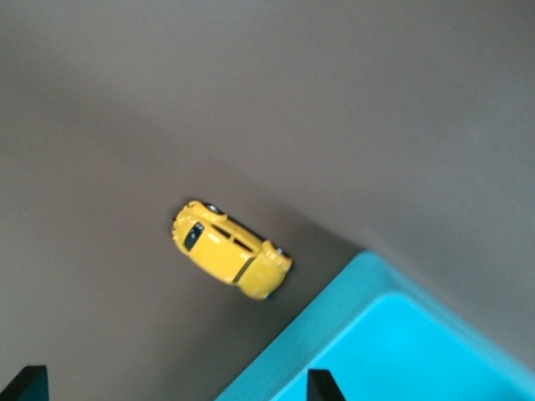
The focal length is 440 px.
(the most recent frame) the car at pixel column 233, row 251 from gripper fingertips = 8.1 inches
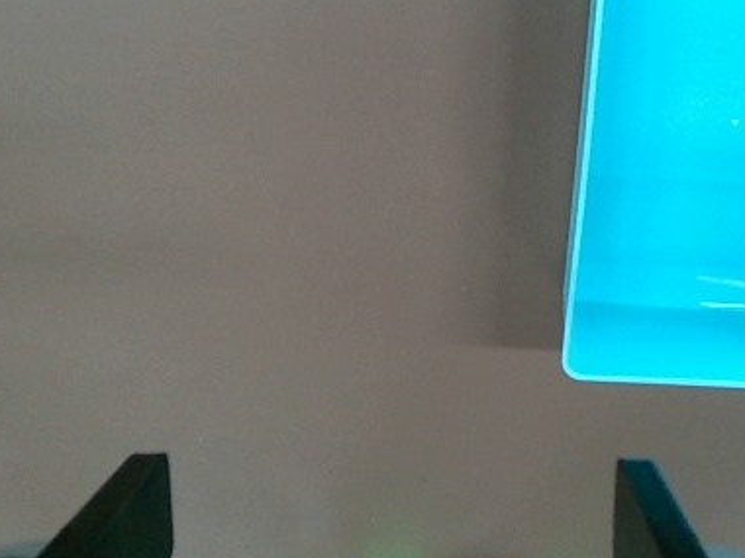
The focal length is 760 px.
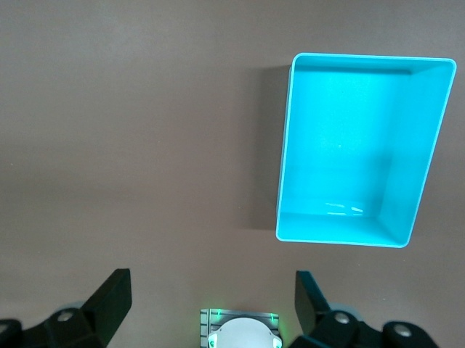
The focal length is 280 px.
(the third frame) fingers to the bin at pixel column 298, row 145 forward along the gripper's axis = 16.1 inches
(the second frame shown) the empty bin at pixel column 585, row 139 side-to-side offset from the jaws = 3.8 inches right
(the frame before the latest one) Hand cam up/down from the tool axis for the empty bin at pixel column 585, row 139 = up
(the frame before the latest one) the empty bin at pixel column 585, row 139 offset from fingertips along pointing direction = 12.4 inches
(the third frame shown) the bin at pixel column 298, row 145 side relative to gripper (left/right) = right
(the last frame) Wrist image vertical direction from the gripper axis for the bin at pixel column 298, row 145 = up
